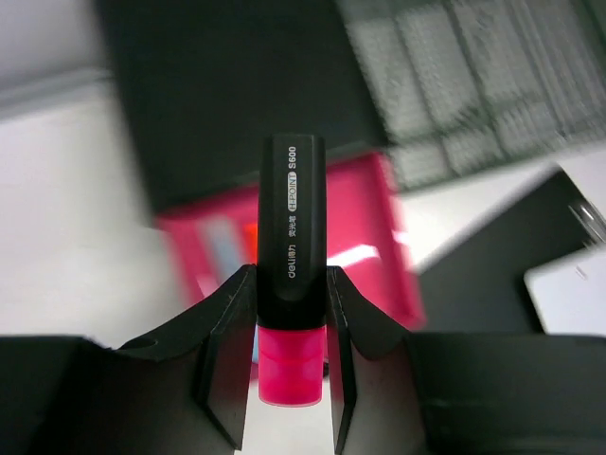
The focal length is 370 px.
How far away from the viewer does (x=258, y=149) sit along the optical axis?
24.7 centimetres

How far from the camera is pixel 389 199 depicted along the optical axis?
28.5 cm

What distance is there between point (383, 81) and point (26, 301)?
479mm

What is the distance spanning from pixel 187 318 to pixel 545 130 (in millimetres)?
562

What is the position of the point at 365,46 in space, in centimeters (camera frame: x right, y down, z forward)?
(7.9, -24.1, 47.9)

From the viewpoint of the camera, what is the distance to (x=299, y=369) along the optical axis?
135 millimetres

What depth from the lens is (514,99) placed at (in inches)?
19.51

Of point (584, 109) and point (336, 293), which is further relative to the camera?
point (584, 109)

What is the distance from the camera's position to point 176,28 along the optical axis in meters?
0.25

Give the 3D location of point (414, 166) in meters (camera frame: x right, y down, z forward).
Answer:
(0.135, -0.082, 0.458)

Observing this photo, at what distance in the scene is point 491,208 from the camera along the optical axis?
1.526ft

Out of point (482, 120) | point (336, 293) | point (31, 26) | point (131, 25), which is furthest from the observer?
point (482, 120)

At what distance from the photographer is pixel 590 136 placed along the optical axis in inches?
19.88

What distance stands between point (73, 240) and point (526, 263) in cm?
53.1

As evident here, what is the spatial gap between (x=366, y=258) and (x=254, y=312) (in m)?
0.20

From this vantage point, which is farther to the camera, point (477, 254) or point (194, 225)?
point (477, 254)

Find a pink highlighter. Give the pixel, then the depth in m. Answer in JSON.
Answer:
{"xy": [292, 209], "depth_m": 0.131}

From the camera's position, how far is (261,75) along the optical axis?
10.09 inches
